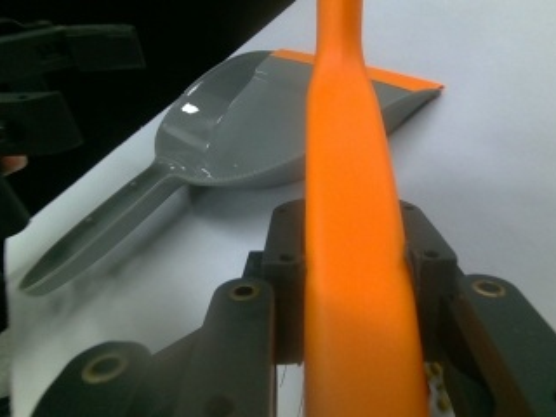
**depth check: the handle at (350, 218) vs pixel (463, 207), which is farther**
pixel (463, 207)

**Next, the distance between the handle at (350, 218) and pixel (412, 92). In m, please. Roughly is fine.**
0.15 m

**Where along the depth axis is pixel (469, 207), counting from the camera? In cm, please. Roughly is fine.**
I'd say 16 cm.

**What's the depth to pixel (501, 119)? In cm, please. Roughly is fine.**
18 cm from the camera.

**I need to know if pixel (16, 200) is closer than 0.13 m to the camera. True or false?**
false

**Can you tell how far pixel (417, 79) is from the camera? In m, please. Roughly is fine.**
I'd estimate 0.23 m.

